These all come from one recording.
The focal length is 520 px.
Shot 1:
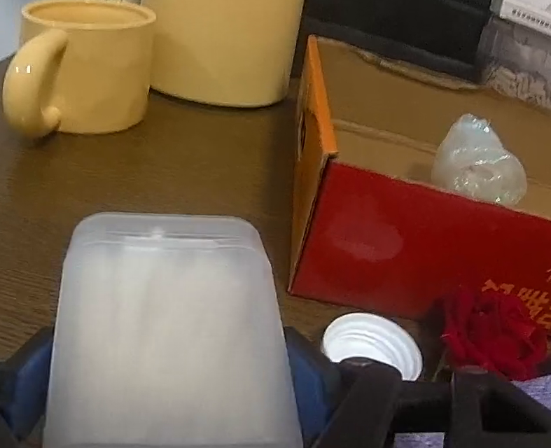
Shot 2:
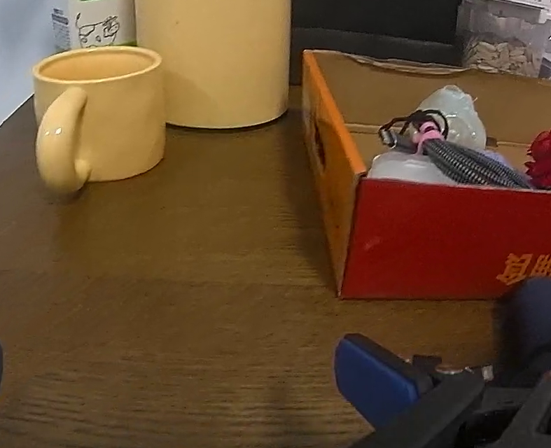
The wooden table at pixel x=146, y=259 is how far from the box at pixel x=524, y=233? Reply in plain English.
The estimated distance from the wooden table at pixel x=146, y=259 to the box at pixel x=524, y=233 is 20.6 cm.
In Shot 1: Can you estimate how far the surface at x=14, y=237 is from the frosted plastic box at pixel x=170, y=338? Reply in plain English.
The vector from the frosted plastic box at pixel x=170, y=338 to the surface at x=14, y=237 has a length of 15.6 cm.
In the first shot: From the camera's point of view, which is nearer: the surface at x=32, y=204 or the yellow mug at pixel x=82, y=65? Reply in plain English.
Between the surface at x=32, y=204 and the yellow mug at pixel x=82, y=65, the lens is nearest to the surface at x=32, y=204.
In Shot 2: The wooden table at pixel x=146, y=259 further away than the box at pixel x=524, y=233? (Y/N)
Y.
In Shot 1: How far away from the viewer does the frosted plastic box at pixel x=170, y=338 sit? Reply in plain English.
The camera sees the frosted plastic box at pixel x=170, y=338 at a depth of 11.3 cm.
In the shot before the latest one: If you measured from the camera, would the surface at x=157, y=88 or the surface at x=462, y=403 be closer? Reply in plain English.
Depth-wise, of the surface at x=157, y=88 and the surface at x=462, y=403, the nearer is the surface at x=462, y=403.
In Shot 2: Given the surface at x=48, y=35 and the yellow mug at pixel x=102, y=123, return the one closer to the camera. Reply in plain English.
Between the surface at x=48, y=35 and the yellow mug at pixel x=102, y=123, the one closer to the camera is the yellow mug at pixel x=102, y=123.
